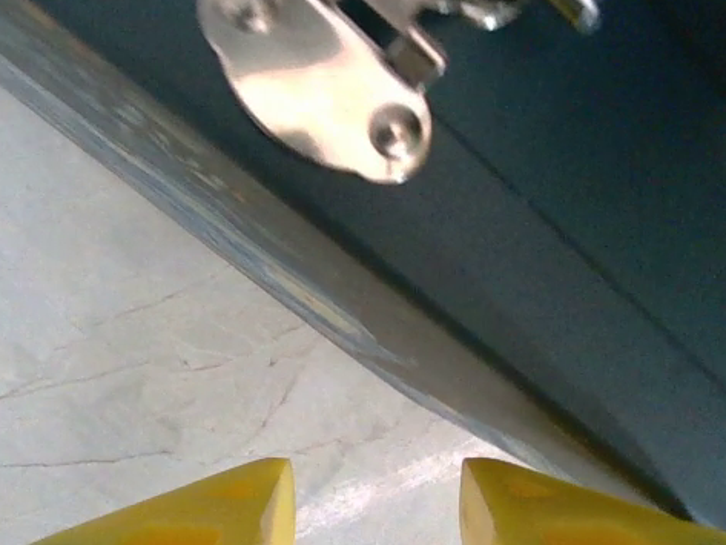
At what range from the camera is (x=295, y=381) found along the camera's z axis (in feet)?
0.61

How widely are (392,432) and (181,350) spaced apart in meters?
0.07

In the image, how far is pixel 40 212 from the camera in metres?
0.16

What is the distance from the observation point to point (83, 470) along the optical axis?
16.9 cm

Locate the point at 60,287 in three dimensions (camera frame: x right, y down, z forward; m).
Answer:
(-0.082, 0.004, 0.164)

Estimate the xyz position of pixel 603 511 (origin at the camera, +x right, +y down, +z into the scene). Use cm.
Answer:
(2.9, 2.9, 7.1)

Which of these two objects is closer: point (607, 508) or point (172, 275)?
point (607, 508)

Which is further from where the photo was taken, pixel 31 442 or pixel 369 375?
pixel 369 375

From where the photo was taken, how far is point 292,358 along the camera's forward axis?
185mm

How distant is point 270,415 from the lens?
184 millimetres

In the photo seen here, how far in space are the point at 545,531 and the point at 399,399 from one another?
129 millimetres

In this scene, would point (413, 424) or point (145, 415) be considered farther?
point (413, 424)

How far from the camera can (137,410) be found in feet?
0.56

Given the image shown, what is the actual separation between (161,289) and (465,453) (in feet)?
0.37

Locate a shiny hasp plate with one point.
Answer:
(313, 83)

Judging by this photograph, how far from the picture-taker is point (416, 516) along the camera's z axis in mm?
201

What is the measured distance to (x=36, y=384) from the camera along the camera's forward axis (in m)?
0.16

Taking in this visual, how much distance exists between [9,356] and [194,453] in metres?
0.06
